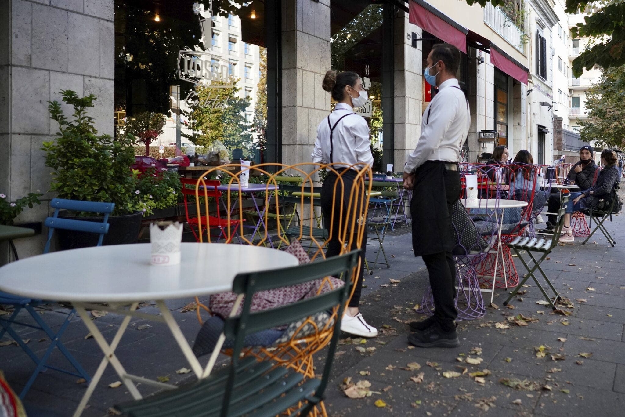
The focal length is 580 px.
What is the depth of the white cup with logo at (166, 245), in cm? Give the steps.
Edge pixels: (166, 221), (166, 265)
Actual size ~ 17.7 cm
Size in the image = 265 - 221 = 44 px
Distance from the camera = focal length * actual size / size in the image = 580 * 17.7 / 44 = 233.3 cm
